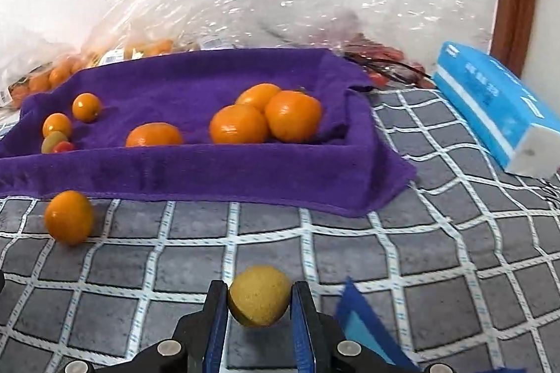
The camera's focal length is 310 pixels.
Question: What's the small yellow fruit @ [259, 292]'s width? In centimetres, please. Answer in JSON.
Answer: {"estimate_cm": 2.2}

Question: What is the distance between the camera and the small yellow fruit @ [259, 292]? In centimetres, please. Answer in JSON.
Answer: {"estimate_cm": 10.6}

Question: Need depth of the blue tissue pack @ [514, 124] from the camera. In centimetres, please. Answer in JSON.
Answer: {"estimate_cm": 17.4}

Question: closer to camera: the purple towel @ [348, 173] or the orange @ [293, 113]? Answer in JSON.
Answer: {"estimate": "purple towel"}

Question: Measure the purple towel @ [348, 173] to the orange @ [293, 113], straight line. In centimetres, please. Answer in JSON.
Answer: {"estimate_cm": 6.4}

